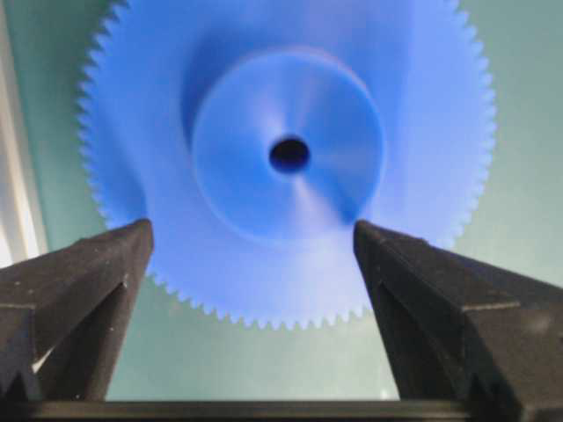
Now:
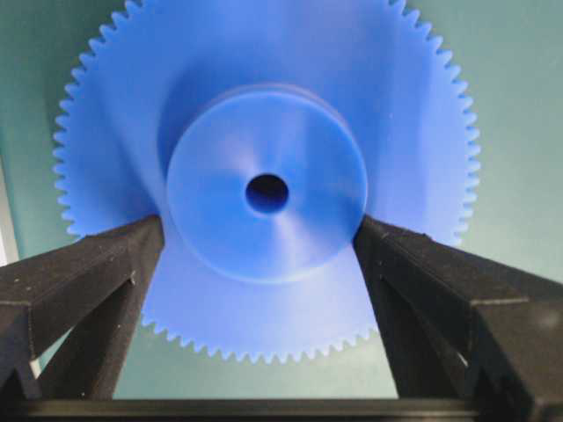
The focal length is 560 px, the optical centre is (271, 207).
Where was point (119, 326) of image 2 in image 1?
moved
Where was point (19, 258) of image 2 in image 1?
[46, 239]
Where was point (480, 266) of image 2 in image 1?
on the gripper
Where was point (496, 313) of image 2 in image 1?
on the gripper
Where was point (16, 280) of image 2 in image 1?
on the gripper
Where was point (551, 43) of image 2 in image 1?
out of view
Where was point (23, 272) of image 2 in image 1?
on the gripper
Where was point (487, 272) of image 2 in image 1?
on the gripper
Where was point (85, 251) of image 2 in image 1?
on the gripper
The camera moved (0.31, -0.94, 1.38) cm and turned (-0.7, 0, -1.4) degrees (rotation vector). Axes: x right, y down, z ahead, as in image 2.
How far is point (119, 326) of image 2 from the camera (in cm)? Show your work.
In image 1: it moved, so can't triangulate
Depth ≈ 13.9 cm
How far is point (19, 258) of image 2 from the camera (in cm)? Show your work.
In image 1: (46, 239)
Lens distortion: small
Without the rotation = (46, 239) rotated by (0.7, 0, 1.4) degrees = (45, 227)
Shift in y = 227 - 258 = -31 px
Pixels from centre = 227 - 207 = 20 px
Depth = (focal length * move down - pixels from centre * move ahead) / shift = (560 * (-0.94) - 20 * 1.38) / (-31) = (-526.4 - 27.6) / (-31) = -554 / (-31) = 17.9 cm
